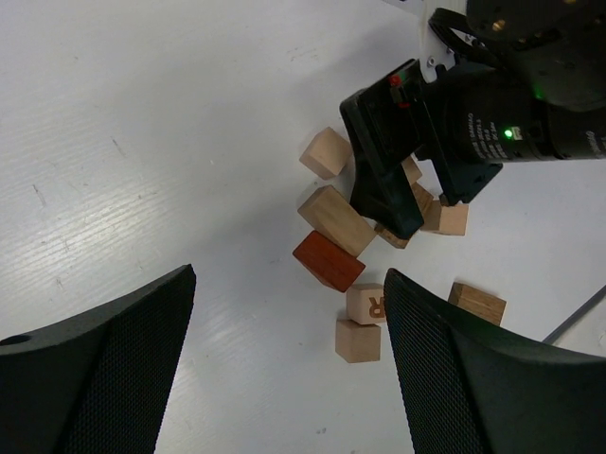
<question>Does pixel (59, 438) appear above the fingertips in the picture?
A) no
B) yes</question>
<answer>A</answer>
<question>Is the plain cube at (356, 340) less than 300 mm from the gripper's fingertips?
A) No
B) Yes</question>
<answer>B</answer>
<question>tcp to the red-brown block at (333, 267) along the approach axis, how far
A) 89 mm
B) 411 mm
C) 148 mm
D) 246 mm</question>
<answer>A</answer>
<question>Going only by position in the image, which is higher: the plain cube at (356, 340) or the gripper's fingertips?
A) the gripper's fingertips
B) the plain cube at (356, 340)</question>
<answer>A</answer>
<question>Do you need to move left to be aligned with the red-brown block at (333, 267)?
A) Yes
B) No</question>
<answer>B</answer>
